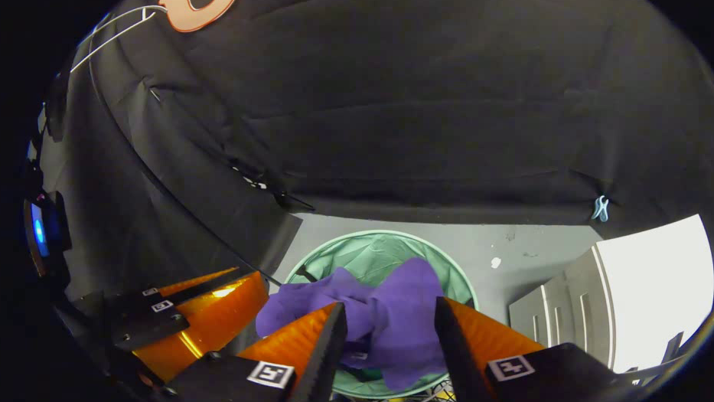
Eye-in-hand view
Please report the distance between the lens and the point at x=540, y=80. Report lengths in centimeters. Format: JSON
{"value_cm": 43.8}
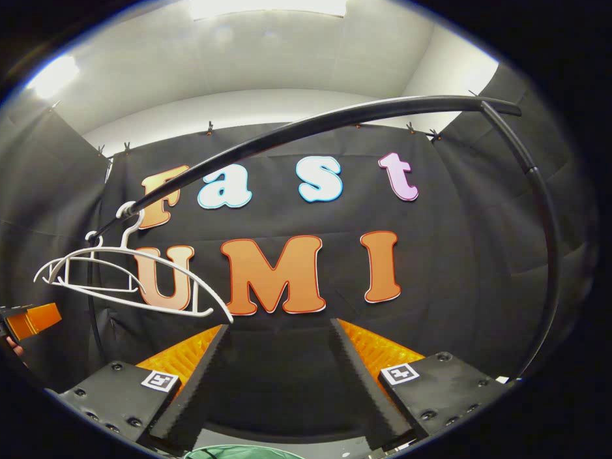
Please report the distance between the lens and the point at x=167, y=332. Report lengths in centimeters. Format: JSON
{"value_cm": 66.2}
